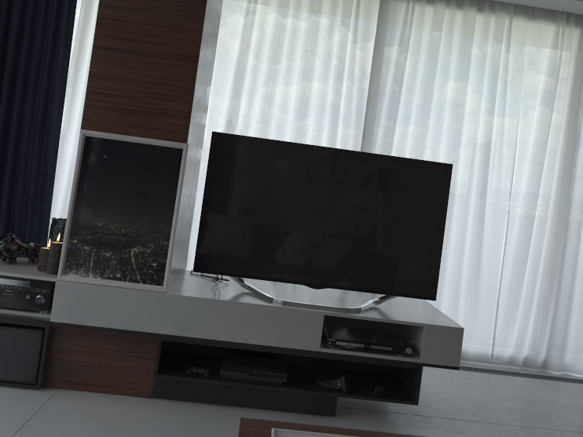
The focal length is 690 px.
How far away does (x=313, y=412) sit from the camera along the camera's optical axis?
3385 millimetres

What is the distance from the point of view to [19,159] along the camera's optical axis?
4.71 m

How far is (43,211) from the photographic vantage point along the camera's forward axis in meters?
4.69

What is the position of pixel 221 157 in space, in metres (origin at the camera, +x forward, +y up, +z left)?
(3.46, 0.31, 0.35)

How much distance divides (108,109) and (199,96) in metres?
0.47

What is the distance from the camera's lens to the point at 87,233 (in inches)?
129

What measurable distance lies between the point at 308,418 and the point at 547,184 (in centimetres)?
261

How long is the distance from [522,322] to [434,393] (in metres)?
1.24

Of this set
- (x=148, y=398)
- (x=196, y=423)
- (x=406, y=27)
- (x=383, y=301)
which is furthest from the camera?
(x=406, y=27)

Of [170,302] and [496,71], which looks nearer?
[170,302]

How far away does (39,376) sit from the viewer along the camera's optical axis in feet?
10.7

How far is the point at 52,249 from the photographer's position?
3.38 metres

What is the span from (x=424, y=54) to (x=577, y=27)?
3.76ft

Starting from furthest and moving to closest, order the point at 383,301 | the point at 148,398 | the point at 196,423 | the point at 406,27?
the point at 406,27 → the point at 383,301 → the point at 148,398 → the point at 196,423

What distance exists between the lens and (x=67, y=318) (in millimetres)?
3263

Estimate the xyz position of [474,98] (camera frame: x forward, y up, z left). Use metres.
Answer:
(4.84, 0.85, -1.30)

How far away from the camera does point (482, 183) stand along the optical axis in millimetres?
4821

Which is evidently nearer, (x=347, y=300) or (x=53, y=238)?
(x=53, y=238)

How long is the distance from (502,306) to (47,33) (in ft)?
12.0

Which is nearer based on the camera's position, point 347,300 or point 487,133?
point 347,300

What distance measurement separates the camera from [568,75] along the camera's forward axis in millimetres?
4864

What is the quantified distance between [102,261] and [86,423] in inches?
28.2

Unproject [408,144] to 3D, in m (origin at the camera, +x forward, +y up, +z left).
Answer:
(4.87, 0.52, -0.83)
